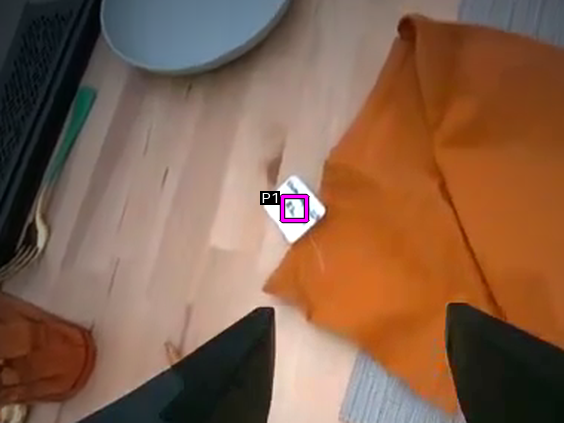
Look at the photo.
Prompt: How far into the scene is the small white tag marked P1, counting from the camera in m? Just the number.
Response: 0.364

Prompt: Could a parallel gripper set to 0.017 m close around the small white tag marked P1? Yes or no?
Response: no

